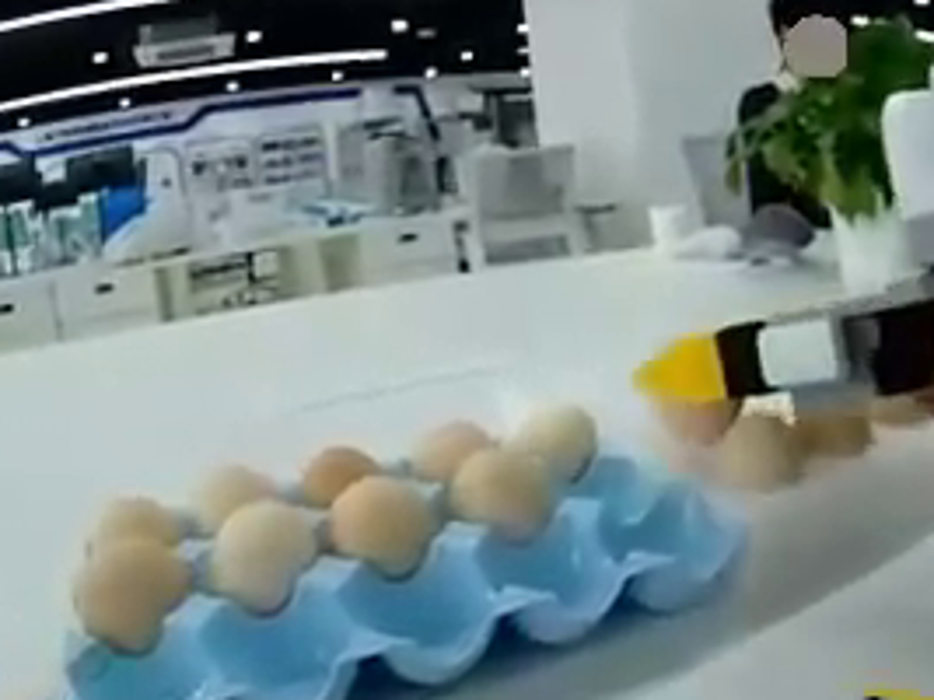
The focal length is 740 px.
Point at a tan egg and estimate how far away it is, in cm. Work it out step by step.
Position in the image: (383, 516)
Edge pixels: (335, 498), (429, 545)
Apparent size = sqrt((429 - 335)**2 + (545 - 498)**2) = 105 px
Actual size ~ 3.8 cm
Distance from the camera = focal length * actual size / apparent size = 740 * 3.8 / 105 = 26.8 cm
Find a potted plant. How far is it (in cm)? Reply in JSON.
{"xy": [816, 134], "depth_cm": 80.3}
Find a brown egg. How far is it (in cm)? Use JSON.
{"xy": [257, 561], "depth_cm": 24.5}
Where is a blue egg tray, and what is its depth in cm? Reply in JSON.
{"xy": [529, 596], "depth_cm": 22.2}
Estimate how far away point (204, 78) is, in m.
5.520
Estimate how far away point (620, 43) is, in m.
3.414
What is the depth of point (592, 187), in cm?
391.3
